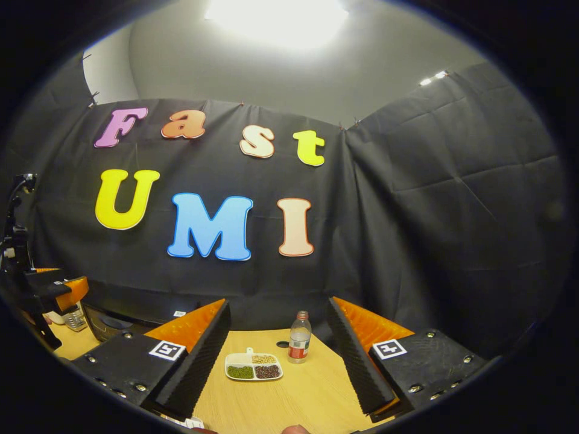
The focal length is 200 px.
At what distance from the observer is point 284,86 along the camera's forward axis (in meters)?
1.21

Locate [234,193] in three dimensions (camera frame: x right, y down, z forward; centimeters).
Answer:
(-23.2, -11.5, 79.2)

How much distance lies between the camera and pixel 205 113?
0.84 metres

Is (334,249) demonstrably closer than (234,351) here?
No

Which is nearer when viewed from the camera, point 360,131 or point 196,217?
point 196,217

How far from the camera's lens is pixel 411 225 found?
2.420ft

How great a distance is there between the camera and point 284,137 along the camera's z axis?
38.91 inches

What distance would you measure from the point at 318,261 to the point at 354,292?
27.2 cm

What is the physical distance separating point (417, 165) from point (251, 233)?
0.82 m

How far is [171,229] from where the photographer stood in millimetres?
655

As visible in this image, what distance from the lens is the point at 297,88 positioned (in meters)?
1.24

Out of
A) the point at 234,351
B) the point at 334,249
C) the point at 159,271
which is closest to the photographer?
the point at 234,351

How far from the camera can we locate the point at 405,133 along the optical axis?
0.78 m

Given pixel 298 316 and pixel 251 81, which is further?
pixel 251 81

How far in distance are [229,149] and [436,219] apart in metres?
0.98

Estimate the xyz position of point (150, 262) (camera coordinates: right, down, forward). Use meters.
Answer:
(-0.530, 0.197, 0.588)

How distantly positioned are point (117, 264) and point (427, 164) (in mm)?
1394

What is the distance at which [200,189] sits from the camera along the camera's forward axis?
0.74 meters

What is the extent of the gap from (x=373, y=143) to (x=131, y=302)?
146.6 cm

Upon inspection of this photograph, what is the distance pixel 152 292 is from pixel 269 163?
82.7 centimetres

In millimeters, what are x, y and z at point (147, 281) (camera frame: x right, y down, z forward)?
(-541, 279, 562)

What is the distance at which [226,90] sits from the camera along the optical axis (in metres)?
1.03

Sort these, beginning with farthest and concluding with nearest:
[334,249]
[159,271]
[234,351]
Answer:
[334,249] → [159,271] → [234,351]
